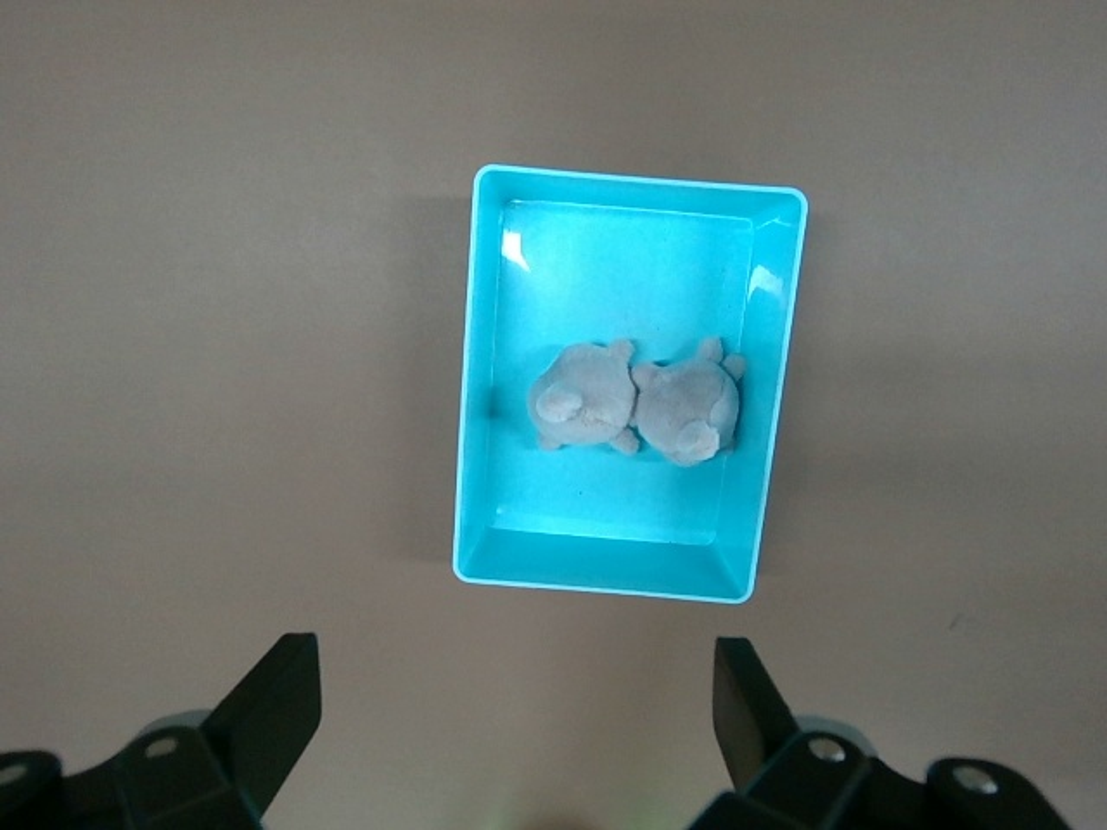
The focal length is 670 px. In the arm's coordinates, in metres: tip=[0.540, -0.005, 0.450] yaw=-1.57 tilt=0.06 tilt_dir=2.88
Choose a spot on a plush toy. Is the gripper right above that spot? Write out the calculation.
Plush toy: pixel (680, 408)
Spot straight below the gripper: (554, 427)
Offset right in the picture: about 0.102 m
Offset up in the picture: about 0.013 m
Picture right, in the arm's axes = (cos(yaw), sin(yaw)) = (cos(-1.57), sin(-1.57)) = (0.001, -1.000)
Picture up, in the arm's axes = (-sin(yaw), cos(yaw)) = (1.000, 0.001)
Move = offset right * picture right + offset up * picture up = 0.102 * (0.001, -1.000) + 0.013 * (1.000, 0.001) = (0.013, -0.102) m
Goal = tip + move = (0.540, -0.005) + (0.013, -0.102) = (0.553, -0.107) m
Length of the move = sqrt(0.013^2 + (-0.102)^2) = 0.103 m
Lined up (within 0.02 m)? 0.103 >= 0.02, so no
